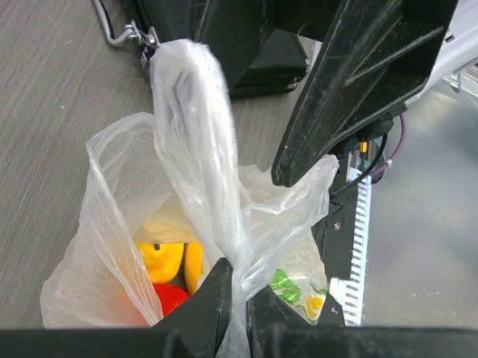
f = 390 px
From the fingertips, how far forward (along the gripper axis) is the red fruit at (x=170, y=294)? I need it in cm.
Something like 10.6cm.

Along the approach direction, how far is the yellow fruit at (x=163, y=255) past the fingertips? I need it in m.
About 0.145m.

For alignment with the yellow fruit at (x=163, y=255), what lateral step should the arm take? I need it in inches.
Roughly 3.0in to the left for the yellow fruit at (x=163, y=255).

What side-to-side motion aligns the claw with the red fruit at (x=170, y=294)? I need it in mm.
Something like 65mm to the left.

